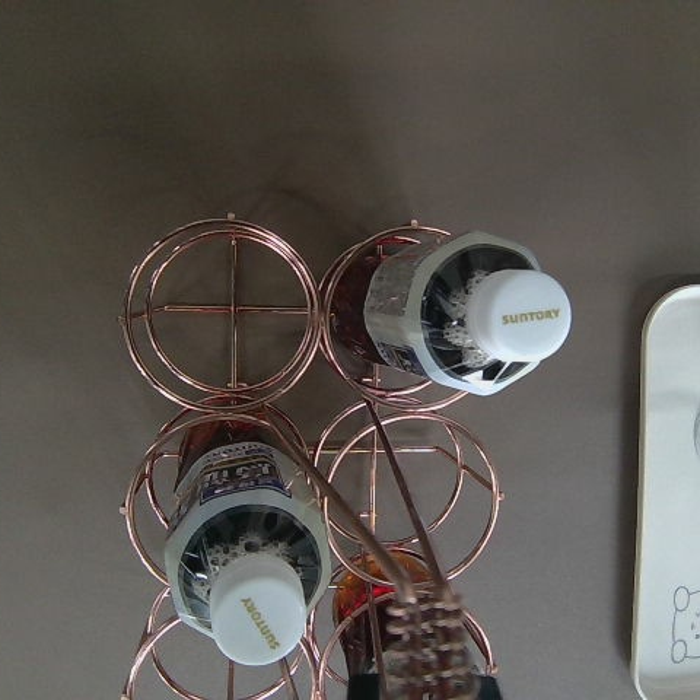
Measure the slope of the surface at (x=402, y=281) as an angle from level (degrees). 82
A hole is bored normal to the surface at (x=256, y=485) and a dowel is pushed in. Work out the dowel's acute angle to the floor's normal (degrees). 88
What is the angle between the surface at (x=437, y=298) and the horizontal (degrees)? 51
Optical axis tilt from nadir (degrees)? 10
